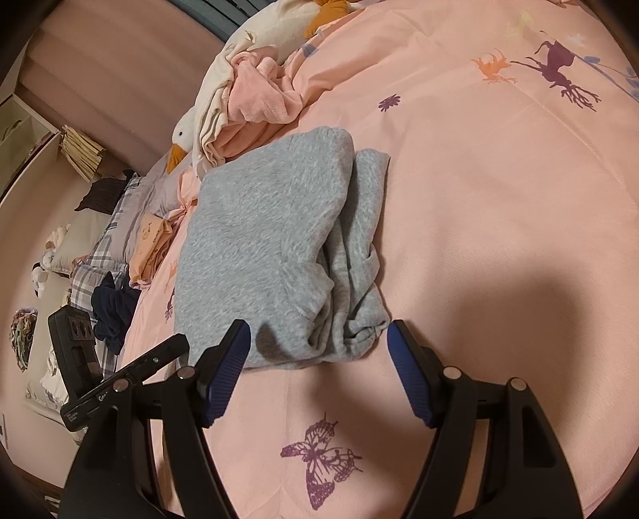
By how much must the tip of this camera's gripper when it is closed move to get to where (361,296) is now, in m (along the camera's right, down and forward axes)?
(0.021, -0.018, 0.001)

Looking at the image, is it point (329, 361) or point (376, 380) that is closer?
point (376, 380)

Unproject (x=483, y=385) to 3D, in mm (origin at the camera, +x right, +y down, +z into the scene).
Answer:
(59, 45, 66)

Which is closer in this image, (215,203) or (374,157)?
(374,157)

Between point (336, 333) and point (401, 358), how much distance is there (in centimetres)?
4.0

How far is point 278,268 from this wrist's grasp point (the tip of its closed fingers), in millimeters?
46

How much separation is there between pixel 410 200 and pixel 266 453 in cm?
18.9

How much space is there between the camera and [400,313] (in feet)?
0.390

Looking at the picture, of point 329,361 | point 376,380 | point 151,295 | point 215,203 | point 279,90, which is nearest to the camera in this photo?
point 376,380

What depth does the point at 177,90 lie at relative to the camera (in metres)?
0.896

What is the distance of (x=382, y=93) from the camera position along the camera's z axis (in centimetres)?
21.9

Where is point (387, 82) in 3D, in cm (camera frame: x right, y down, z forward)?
(7.9, -21.2, 22.6)

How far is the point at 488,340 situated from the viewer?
85mm

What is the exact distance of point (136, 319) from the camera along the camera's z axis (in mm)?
489

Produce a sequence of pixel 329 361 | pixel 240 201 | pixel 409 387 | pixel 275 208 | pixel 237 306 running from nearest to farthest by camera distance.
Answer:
1. pixel 409 387
2. pixel 329 361
3. pixel 237 306
4. pixel 275 208
5. pixel 240 201

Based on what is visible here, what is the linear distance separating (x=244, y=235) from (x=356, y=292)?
0.345ft

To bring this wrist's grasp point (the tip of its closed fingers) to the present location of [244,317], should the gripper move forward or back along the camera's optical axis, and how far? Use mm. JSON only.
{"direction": "forward", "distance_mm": 21}

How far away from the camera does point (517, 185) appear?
0.100 meters

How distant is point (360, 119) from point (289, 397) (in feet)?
0.832

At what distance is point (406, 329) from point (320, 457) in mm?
89

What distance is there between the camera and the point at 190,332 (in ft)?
0.605

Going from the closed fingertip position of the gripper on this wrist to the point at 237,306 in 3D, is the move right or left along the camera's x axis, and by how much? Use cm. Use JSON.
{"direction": "left", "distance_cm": 5.8}

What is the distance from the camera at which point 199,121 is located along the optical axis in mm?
324

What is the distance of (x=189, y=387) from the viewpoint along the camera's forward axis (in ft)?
0.216

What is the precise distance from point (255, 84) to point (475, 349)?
0.389m

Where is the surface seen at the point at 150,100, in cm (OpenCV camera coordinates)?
(-94.8, -89.5, 89.3)

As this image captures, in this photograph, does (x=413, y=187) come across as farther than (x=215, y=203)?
No
